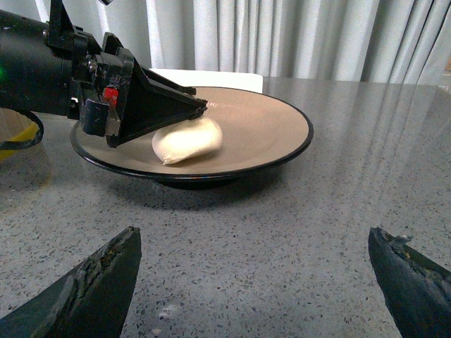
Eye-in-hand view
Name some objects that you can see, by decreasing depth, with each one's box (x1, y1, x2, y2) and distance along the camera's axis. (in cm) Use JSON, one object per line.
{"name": "yellow object", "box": [0, 123, 39, 161], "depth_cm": 33.4}
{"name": "brown plate", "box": [71, 87, 314, 183], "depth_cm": 29.9}

